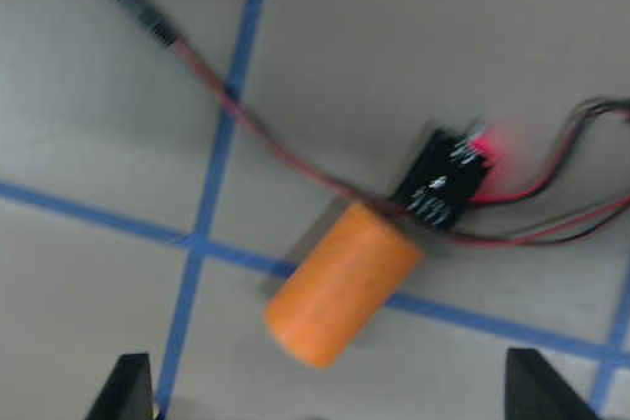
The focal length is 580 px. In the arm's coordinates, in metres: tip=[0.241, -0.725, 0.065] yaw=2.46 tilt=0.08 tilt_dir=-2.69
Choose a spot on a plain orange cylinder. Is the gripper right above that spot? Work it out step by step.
Plain orange cylinder: at (363, 259)
Where the gripper would land: (294, 247)
Gap right in the picture ~ 0.029 m
Gap up in the picture ~ 0.003 m
Picture right, in the arm's axes = (cos(yaw), sin(yaw)) = (cos(2.46), sin(2.46)) = (-0.777, 0.630)
Picture up, in the arm's axes = (-sin(yaw), cos(yaw)) = (-0.630, -0.777)
Move = gap right * picture right + gap up * picture up = 0.029 * (-0.777, 0.630) + 0.003 * (-0.630, -0.777) = (-0.024, 0.016) m
Target = tip + move = (0.241, -0.725) + (-0.024, 0.016) = (0.217, -0.709) m
Distance to move = sqrt((-0.024)**2 + 0.016**2) = 0.029 m
Lined up (within 0.02 m)? 0.029 >= 0.02, so no
